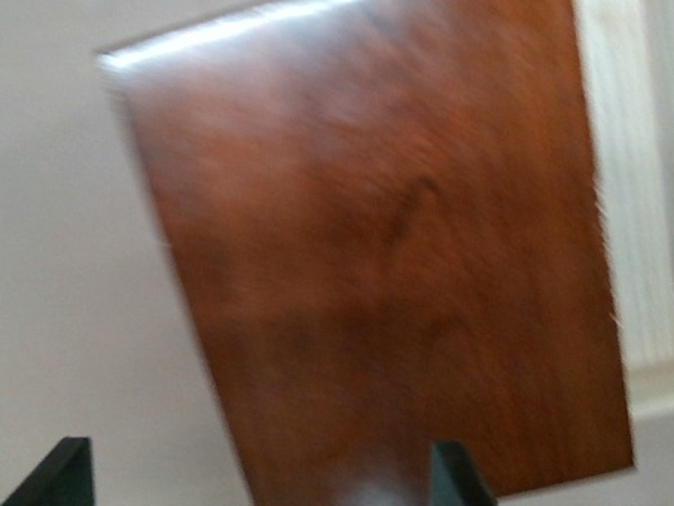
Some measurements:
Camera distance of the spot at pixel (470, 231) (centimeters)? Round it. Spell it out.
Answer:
Thirty-four centimetres.
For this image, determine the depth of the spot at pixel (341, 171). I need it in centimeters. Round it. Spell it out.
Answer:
Thirty-three centimetres.
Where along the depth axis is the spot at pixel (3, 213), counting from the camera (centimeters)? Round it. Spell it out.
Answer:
Fifty-two centimetres.
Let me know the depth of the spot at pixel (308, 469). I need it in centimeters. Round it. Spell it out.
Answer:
Thirty-eight centimetres.
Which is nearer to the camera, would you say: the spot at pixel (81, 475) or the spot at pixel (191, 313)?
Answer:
The spot at pixel (81, 475).
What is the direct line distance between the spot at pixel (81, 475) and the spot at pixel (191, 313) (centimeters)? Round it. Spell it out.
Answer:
Twenty-one centimetres.
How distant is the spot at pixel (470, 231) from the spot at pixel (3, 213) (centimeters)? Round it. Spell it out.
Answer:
Forty-four centimetres.
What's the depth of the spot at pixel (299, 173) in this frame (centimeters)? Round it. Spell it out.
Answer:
Thirty-three centimetres.
